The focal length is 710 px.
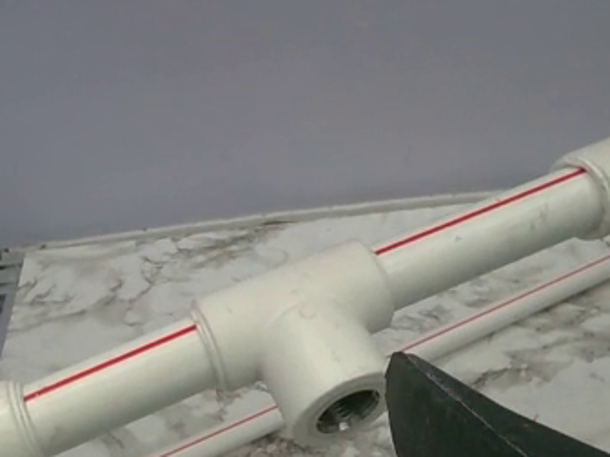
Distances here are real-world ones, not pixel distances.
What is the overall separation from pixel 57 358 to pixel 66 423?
53.8cm

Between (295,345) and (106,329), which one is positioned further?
(106,329)

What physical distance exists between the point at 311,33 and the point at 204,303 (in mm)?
515

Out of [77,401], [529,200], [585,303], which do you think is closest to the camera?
[77,401]

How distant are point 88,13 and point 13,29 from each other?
0.074 meters

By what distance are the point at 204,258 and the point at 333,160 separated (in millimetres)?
180

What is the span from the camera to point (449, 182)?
2.792 feet

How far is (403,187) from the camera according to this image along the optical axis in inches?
33.40

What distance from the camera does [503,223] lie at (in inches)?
10.09

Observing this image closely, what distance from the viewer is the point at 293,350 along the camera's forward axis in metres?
0.217

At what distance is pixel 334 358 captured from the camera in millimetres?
213

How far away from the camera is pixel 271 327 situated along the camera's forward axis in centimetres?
22.3

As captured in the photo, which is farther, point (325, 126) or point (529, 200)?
point (325, 126)

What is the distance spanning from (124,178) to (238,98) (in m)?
0.166

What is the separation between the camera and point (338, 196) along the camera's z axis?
2.789 feet

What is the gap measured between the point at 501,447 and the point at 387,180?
0.751 meters

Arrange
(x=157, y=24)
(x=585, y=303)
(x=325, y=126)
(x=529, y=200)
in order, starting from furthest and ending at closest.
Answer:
(x=325, y=126), (x=585, y=303), (x=157, y=24), (x=529, y=200)

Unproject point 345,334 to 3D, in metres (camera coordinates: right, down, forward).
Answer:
(0.012, 0.033, 0.220)

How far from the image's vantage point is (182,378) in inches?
8.52

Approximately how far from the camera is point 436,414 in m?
0.119

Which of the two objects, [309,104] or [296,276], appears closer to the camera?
[296,276]

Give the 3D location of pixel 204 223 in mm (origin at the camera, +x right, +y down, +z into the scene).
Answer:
(-120, -5, 839)

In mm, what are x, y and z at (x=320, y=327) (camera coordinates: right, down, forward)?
(4, 31, 221)
